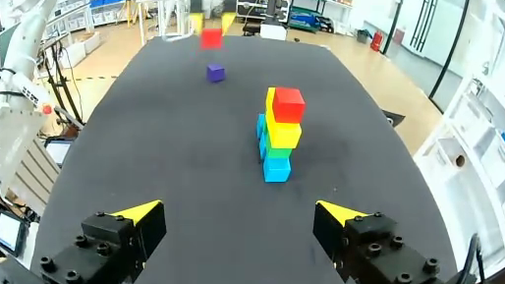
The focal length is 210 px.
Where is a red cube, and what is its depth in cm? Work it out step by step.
Position in the image: (290, 104)
Edges: (288, 88), (288, 122)
Apparent size = 122 - 88 = 34 px
Physical size ≈ 4.0 cm
Distance = focal length * physical size / apparent size = 210 * 4.0 / 34 = 24.7 cm
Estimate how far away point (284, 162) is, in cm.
27.1
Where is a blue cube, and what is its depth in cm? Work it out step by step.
Position in the image: (276, 168)
Edges: (263, 170), (290, 170)
Apparent size = 290 - 263 = 27 px
Physical size ≈ 3.5 cm
Distance = focal length * physical size / apparent size = 210 * 3.5 / 27 = 27.2 cm
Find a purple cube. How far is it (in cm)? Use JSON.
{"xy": [215, 72], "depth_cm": 44.4}
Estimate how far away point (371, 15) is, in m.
3.74
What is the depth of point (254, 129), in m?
0.36
